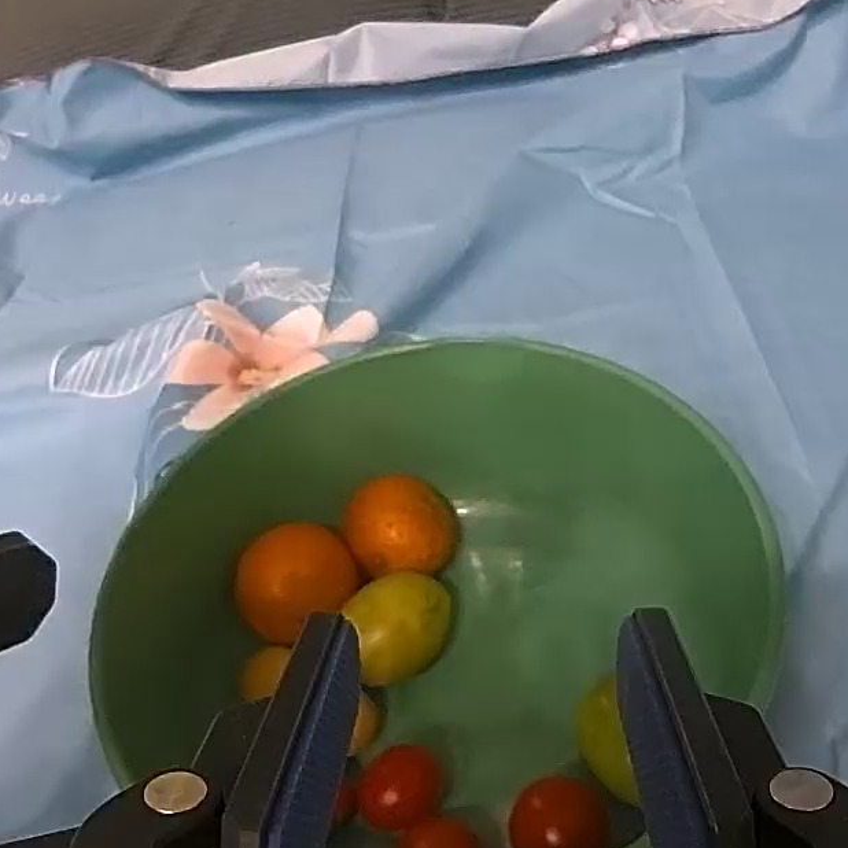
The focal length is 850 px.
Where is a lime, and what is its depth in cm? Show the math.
Location: (404, 615)
Edges: (387, 575), (417, 673)
Apparent size = √((417 - 387)² + (673 - 575)²) = 102 px
Physical size ≈ 3.5 cm
Depth = focal length × physical size / apparent size = 850 × 3.5 / 102 = 29.2 cm
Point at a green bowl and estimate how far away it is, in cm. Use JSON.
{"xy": [594, 498], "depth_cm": 30.4}
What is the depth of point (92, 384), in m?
0.40
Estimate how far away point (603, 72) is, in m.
0.57
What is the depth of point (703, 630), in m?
0.26
